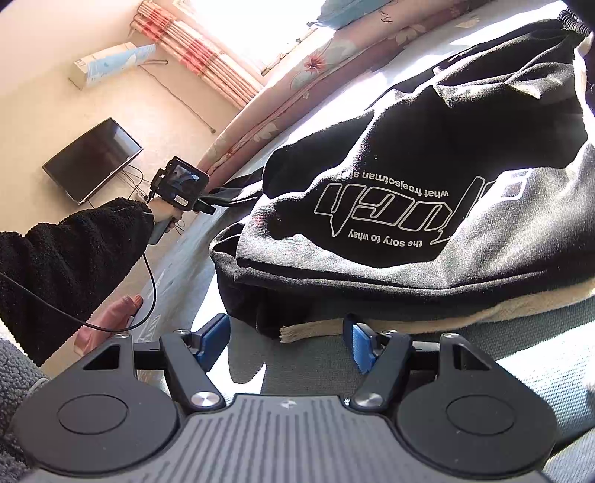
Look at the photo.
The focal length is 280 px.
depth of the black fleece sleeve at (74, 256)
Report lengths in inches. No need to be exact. The black fleece sleeve at (74, 256) sits about 13in away.
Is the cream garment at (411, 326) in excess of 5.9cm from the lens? yes
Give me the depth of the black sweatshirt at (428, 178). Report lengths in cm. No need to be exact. Estimated at 16cm.
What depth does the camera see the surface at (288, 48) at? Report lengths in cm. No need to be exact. That's 206cm.
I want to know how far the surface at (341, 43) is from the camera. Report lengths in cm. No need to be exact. Roughly 74cm.
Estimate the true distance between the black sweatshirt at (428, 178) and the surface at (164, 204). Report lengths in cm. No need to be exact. 49cm
